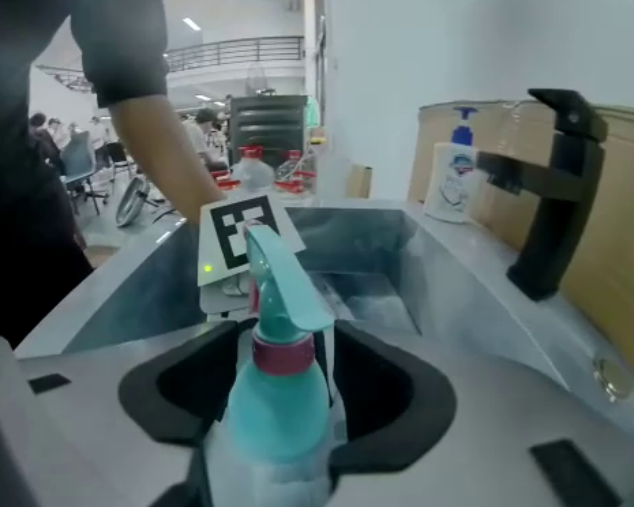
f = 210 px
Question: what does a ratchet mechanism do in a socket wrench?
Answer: It lets the handle swing back without turning the fastener, so you can keep tightening or loosening without lifting the tool off.

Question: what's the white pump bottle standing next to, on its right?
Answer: The black faucet

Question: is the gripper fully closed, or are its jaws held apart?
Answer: The jaws are held apart, with a spray bottle between them.

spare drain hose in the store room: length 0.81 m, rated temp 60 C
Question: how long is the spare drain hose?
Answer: 0.81 m

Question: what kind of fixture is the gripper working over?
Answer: A sink

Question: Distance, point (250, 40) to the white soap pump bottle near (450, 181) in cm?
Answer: 624.3

